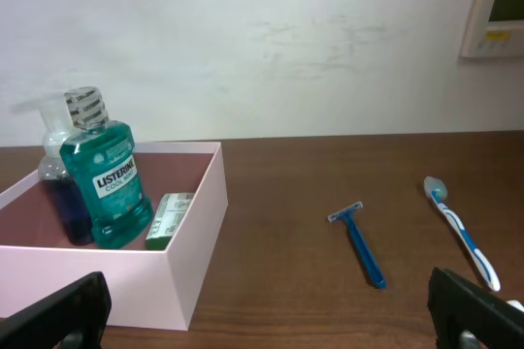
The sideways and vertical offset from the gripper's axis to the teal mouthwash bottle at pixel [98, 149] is 16.0 centimetres left and 3.5 centimetres down.
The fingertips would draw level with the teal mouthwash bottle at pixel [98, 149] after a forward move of 21.6 centimetres.
